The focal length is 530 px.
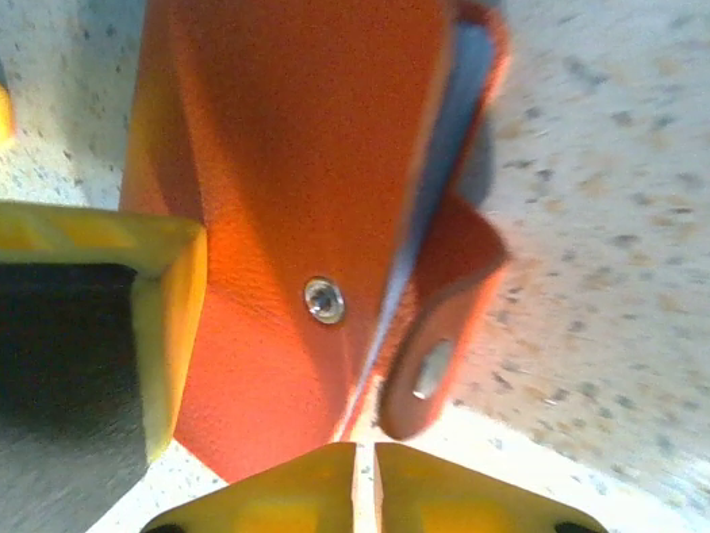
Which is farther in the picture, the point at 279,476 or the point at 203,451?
the point at 203,451

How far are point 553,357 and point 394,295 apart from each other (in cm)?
3.2

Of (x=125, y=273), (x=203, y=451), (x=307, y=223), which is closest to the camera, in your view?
(x=125, y=273)

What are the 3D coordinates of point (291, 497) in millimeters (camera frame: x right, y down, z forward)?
(-9, 31, 71)

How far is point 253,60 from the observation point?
0.088 m

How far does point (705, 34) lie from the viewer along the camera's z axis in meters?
0.074

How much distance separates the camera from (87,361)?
63 millimetres

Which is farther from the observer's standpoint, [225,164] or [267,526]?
[225,164]

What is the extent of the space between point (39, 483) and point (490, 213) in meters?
0.079

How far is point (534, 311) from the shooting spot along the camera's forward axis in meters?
0.095

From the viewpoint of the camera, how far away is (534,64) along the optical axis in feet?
0.280

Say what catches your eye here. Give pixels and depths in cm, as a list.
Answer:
- card holder (290, 172): 8.9 cm

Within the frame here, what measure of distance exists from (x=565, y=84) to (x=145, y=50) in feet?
0.254

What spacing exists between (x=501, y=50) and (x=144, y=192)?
0.075 m

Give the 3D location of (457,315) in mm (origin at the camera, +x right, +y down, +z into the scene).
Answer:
(17, 8, 88)

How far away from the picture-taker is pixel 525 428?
0.101 m

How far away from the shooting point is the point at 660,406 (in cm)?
8.8

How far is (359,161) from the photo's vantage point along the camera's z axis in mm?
82
